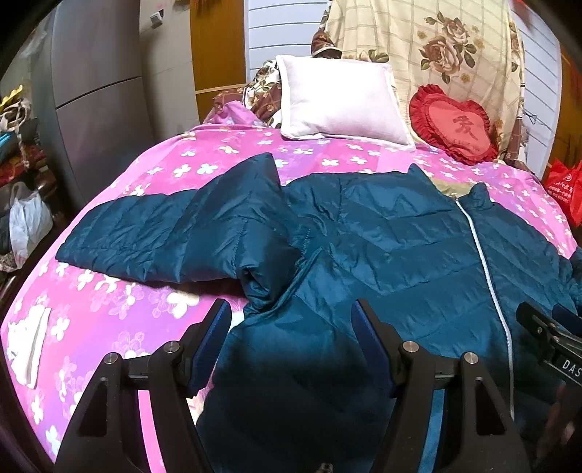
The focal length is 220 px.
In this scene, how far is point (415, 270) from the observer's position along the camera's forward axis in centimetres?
20.8

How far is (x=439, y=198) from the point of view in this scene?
0.967 feet

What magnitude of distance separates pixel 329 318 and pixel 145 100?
1.35 metres

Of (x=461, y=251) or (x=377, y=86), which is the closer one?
(x=461, y=251)

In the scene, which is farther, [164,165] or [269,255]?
[164,165]

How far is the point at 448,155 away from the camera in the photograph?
2.159ft

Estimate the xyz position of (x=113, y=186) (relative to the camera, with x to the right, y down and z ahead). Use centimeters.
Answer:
(-42.3, -13.8, 39.6)

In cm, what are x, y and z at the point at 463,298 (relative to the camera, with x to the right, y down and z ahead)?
(18.0, 5.6, 17.7)

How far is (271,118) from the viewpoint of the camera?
69.9 cm

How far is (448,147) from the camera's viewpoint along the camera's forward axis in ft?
2.15

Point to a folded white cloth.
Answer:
(28,345)

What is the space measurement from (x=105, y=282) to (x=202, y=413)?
0.727 ft

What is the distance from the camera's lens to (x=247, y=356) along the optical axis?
0.14 m

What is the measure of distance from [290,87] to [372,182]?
0.50m

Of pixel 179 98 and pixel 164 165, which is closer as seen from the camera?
pixel 164 165

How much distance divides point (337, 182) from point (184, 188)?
0.27 meters

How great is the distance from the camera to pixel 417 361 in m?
0.06

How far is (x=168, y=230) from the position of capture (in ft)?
0.81

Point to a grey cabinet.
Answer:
(95, 91)
